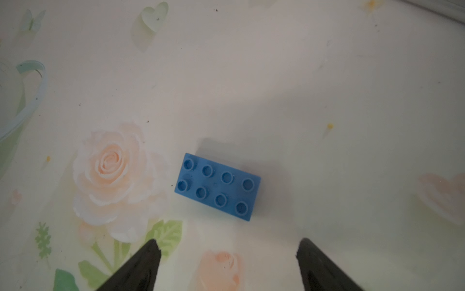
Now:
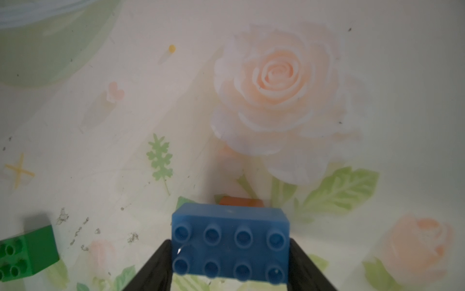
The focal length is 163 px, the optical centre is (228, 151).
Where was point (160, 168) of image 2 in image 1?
[43, 248]
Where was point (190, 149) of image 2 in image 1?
[61, 228]
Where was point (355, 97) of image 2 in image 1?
[158, 166]
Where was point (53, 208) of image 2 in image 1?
out of view
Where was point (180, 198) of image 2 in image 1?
[57, 270]
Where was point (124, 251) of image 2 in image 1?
out of view
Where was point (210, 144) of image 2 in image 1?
[73, 222]
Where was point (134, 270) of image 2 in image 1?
out of view
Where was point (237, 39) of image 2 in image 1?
[85, 143]
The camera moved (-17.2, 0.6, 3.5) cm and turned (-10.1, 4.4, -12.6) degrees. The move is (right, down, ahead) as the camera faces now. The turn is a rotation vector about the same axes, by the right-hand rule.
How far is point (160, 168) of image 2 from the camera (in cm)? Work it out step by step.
In image 1: (43, 248)
Lens distortion: small, but non-square pixels can throw off triangulation
Depth by eye: about 13.7 cm
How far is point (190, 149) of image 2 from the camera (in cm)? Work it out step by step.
In image 1: (61, 228)
Lens distortion: small, but non-square pixels can throw off triangulation
Depth by eye: about 13.3 cm
